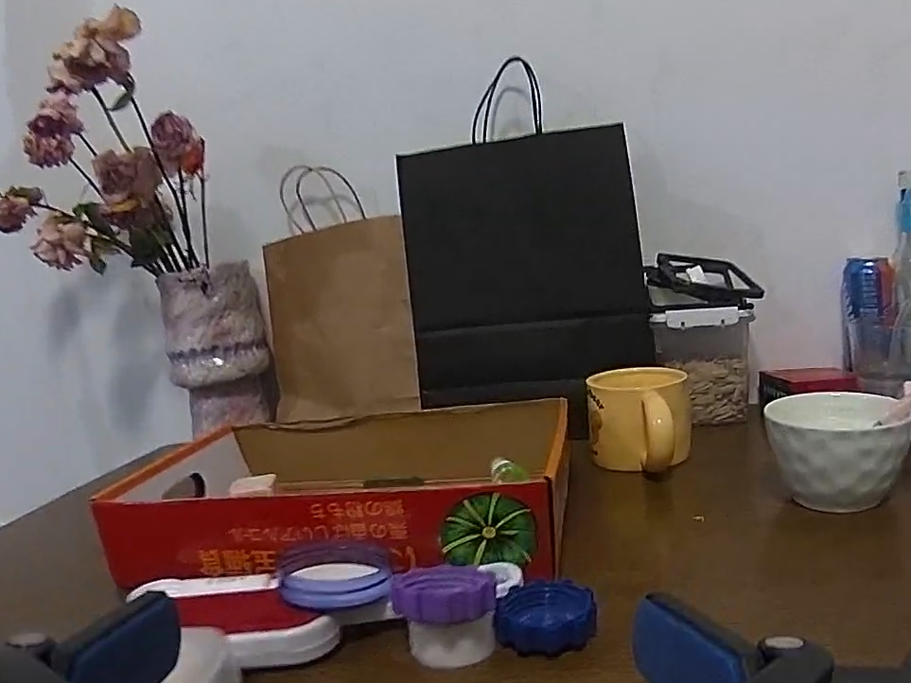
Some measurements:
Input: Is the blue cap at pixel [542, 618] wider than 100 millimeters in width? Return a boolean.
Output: false
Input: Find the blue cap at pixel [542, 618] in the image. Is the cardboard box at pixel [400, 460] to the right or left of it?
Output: left
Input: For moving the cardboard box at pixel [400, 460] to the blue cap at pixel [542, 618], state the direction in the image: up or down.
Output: down
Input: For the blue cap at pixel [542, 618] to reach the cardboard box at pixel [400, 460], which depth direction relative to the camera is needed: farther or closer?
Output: farther
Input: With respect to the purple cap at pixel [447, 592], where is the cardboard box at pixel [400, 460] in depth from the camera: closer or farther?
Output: farther
